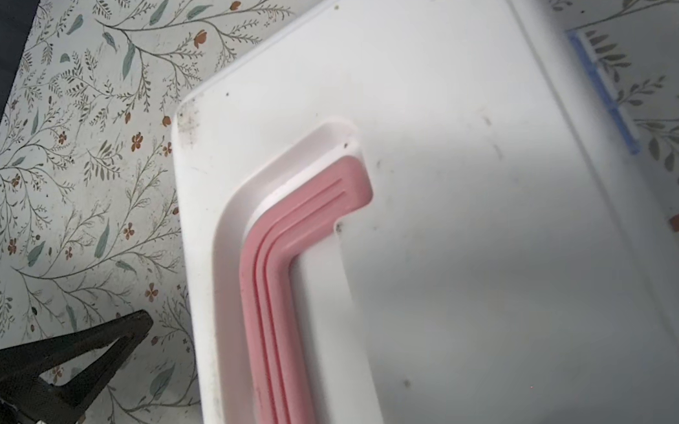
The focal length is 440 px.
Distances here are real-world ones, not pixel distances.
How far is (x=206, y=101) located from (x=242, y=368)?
0.311 ft

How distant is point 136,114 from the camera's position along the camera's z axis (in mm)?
395

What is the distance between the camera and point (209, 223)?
15.3 centimetres

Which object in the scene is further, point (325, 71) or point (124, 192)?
point (124, 192)

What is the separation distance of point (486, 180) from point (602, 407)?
53 mm

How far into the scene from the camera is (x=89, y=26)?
1.532 feet

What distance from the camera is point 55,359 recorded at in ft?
0.679

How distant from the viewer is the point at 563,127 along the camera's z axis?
0.111 meters

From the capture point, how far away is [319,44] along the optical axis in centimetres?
14.7

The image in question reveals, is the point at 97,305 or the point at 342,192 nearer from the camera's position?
the point at 342,192

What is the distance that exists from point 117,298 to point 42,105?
0.273m

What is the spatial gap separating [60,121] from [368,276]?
1.545 ft

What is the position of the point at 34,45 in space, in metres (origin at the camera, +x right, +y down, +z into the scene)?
(-0.390, -0.199, 0.522)

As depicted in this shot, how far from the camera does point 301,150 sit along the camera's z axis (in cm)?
14.5

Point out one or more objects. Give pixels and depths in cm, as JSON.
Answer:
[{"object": "pink handle", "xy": [279, 306], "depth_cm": 14.0}]

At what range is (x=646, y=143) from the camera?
0.707 feet

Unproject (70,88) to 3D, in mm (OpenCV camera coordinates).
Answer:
(-300, -129, 459)

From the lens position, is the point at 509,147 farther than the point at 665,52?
No
